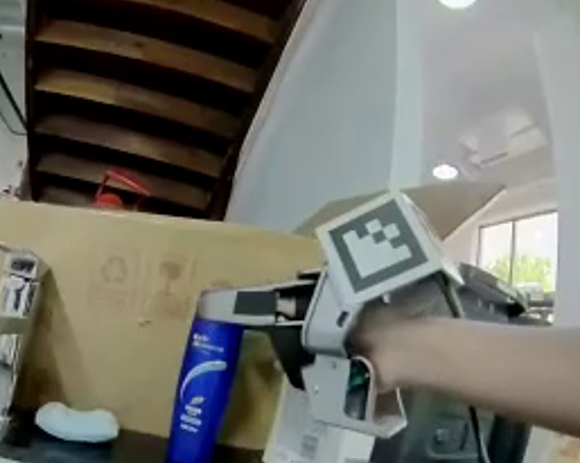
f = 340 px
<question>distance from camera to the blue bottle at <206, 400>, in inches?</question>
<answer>About 11.5 in.</answer>
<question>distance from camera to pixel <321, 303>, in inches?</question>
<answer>About 9.0 in.</answer>
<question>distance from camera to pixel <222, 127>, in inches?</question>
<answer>About 79.9 in.</answer>
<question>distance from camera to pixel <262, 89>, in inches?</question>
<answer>About 73.8 in.</answer>
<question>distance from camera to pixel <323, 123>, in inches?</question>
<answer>About 53.5 in.</answer>
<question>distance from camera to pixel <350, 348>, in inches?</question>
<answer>About 9.2 in.</answer>
